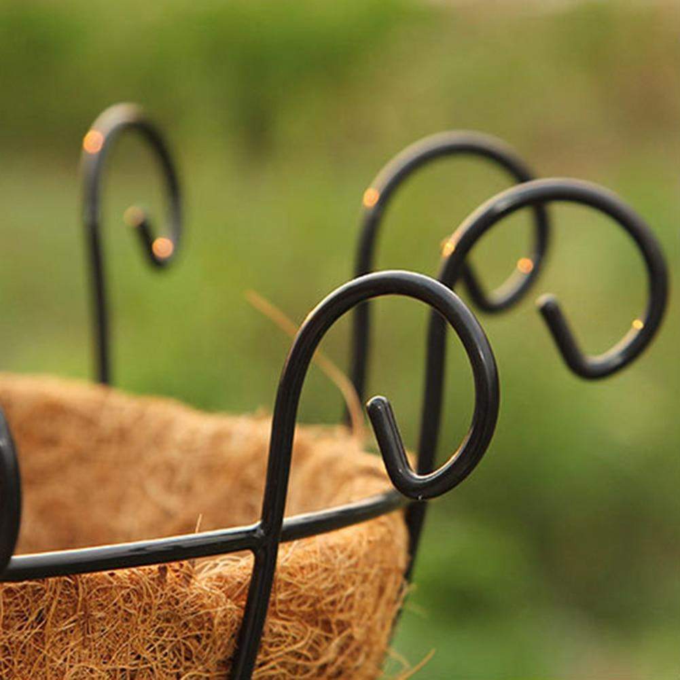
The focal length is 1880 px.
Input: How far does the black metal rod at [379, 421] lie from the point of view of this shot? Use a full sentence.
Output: The camera is separated from the black metal rod at [379, 421] by 42.6 centimeters.
